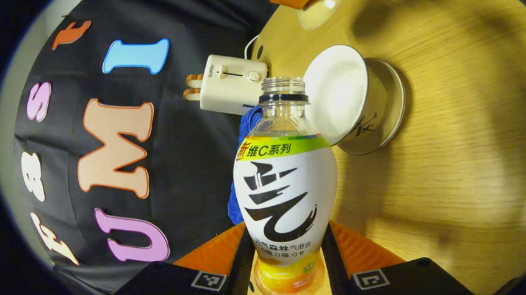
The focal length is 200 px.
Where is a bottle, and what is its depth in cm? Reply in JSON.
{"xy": [284, 165], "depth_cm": 8.8}
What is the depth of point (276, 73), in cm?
45.1
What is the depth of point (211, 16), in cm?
66.3
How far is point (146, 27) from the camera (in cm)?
55.2
